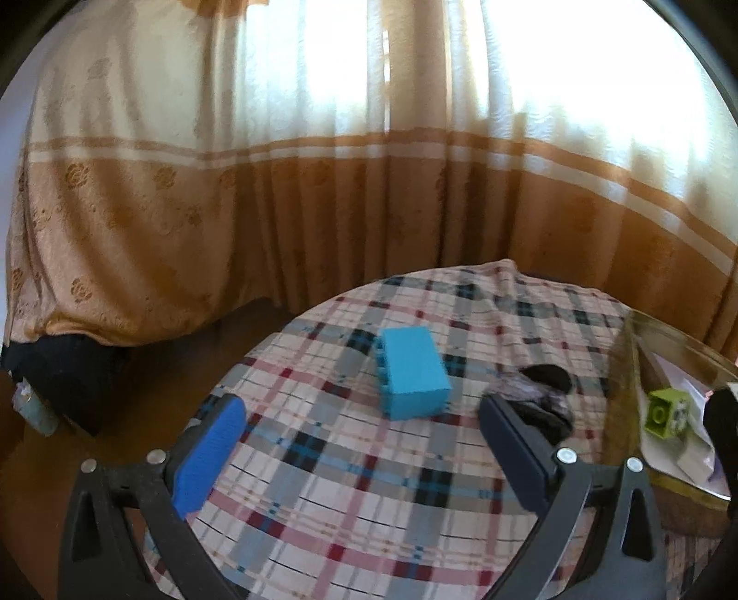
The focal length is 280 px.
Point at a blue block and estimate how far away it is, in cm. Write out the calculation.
Location: (413, 380)
Opposite edges: (378, 375), (444, 369)
Apparent size = √((444 - 378)² + (375 - 369)²) = 66 px
Real size ≈ 4.5 cm
Depth = focal length × real size / apparent size = 280 × 4.5 / 66 = 19.1 cm
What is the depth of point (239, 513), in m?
0.12
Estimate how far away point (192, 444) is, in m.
0.07
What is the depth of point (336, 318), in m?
0.26
